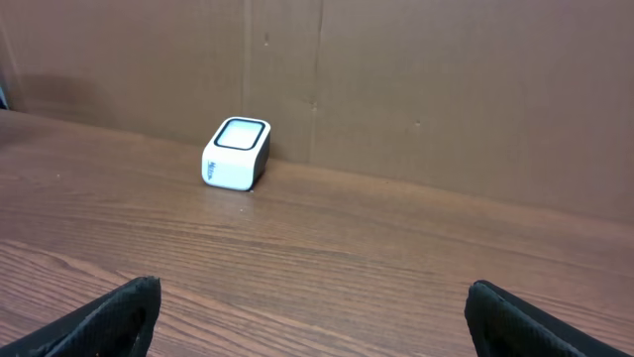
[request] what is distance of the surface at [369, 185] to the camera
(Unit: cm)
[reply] 58.9
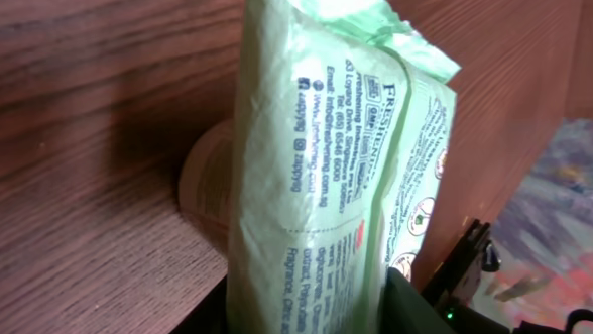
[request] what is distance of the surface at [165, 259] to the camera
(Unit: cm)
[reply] 15.8
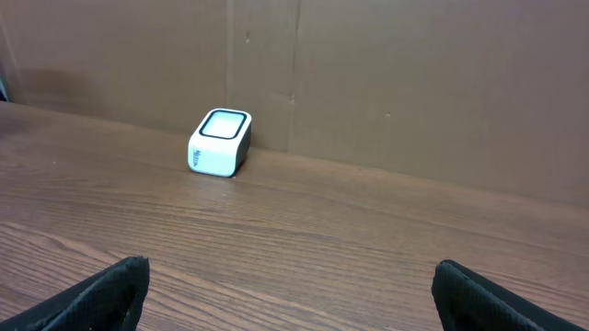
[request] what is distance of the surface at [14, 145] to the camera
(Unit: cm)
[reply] 56.7
